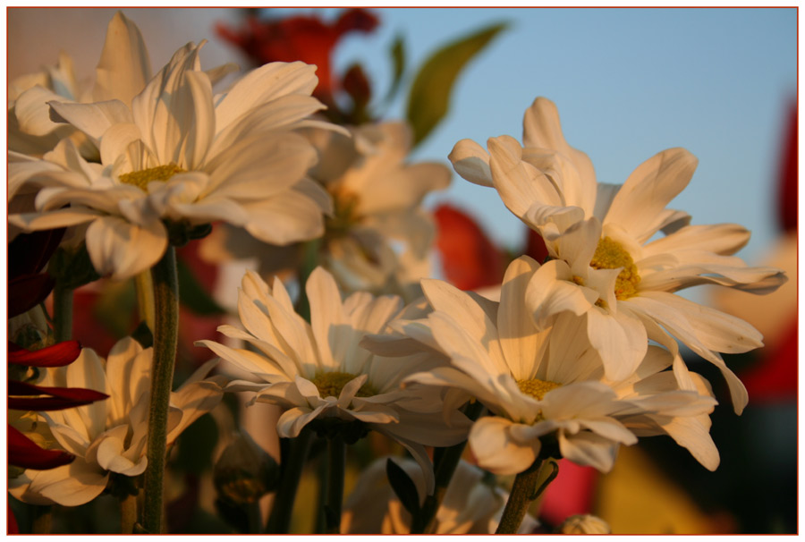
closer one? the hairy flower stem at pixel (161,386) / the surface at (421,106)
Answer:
hairy flower stem at pixel (161,386)
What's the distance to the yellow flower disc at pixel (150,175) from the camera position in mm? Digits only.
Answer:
200
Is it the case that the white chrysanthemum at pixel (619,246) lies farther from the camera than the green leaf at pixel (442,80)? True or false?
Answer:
False
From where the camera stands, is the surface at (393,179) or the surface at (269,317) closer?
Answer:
surface at (269,317)
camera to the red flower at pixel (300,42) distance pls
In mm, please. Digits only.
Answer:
353
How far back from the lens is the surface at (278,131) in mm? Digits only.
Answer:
194
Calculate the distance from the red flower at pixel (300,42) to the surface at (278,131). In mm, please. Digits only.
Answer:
166
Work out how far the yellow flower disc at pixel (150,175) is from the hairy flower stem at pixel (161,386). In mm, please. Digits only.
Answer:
36
